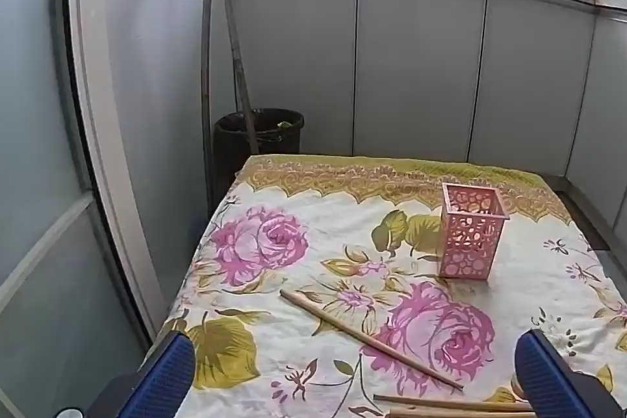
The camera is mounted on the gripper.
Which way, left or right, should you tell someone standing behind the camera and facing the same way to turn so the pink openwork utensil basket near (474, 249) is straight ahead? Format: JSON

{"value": "right"}

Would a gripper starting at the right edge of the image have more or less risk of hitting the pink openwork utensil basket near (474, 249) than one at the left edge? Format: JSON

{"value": "more"}

